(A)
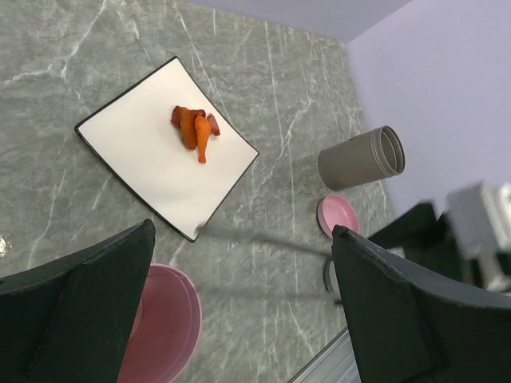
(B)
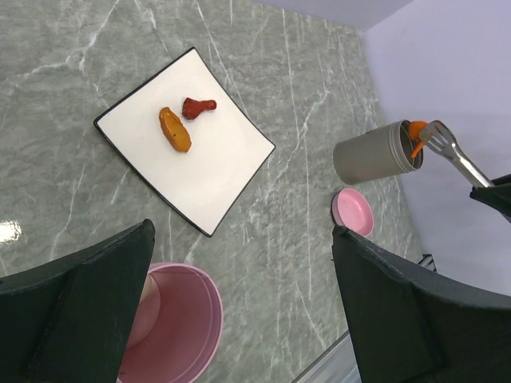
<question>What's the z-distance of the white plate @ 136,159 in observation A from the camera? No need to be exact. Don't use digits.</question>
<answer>Four hundred thirty-two millimetres</answer>
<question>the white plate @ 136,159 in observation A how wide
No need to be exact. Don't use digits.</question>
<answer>Two hundred sixteen millimetres</answer>
